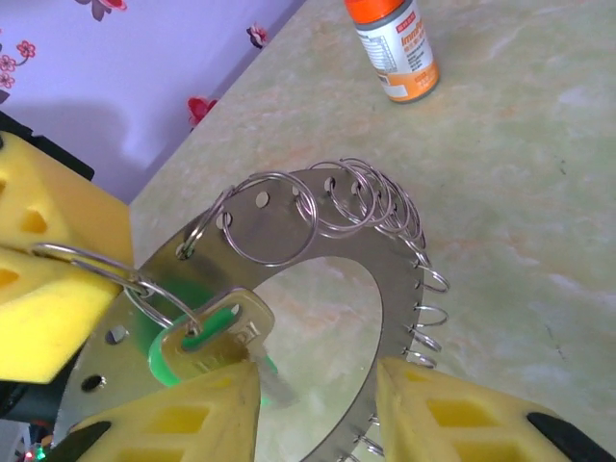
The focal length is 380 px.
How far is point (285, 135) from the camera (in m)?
0.44
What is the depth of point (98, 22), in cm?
54.2
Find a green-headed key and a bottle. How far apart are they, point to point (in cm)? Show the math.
Green-headed key: pixel (207, 332), depth ≈ 9.8 cm
Bottle: pixel (395, 52), depth ≈ 31.7 cm
Gap across the image ≈ 20.4 cm
Depth gap = 31.7 - 9.8 = 21.9 cm
Straight-line distance = √(gap across the image² + depth gap²) = √(20.4² + 21.9²) = 29.9 cm
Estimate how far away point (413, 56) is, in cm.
32.2
